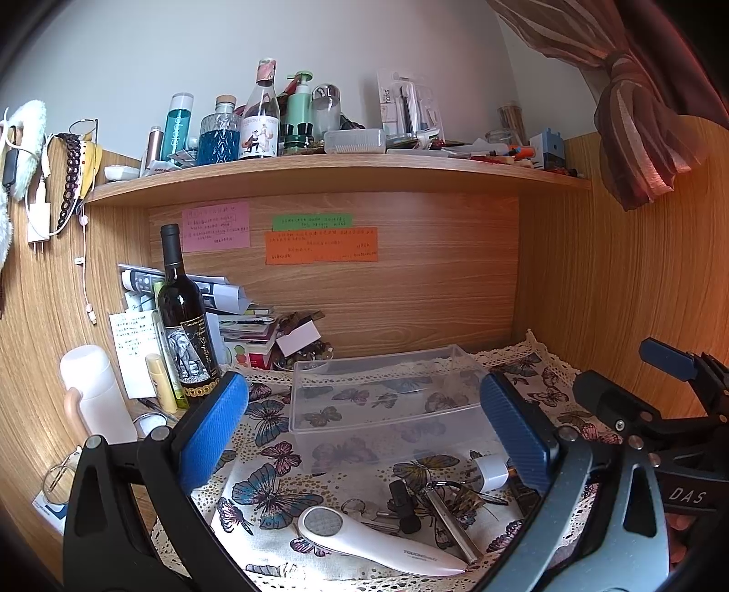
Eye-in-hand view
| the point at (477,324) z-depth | 56.6 cm. |
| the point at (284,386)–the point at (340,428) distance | 19.5 cm. |
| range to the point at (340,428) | 25.0 cm. |
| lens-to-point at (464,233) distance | 51.8 cm. |
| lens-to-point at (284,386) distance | 41.5 cm. |
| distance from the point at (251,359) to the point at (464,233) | 45.0 cm. |
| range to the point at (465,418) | 27.5 cm. |
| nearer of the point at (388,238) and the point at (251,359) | The point at (251,359). |
